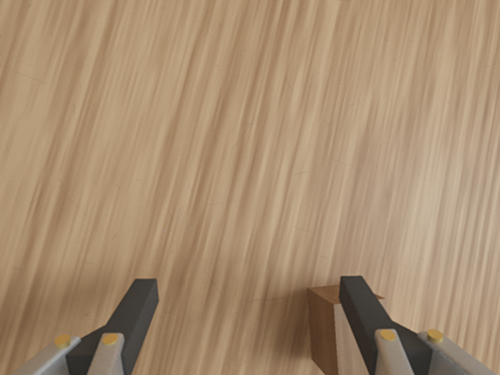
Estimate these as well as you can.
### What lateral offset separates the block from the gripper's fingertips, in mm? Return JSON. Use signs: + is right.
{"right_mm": 38}

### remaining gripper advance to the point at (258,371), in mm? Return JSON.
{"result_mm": 13}

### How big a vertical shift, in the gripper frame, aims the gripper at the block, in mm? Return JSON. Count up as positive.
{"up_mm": -24}

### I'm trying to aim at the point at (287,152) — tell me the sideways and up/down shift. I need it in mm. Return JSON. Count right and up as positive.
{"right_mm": 21, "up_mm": 46}

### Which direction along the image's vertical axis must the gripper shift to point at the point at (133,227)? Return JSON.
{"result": "up"}

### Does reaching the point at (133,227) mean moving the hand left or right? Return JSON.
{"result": "left"}

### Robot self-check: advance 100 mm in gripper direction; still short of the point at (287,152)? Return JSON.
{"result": false}

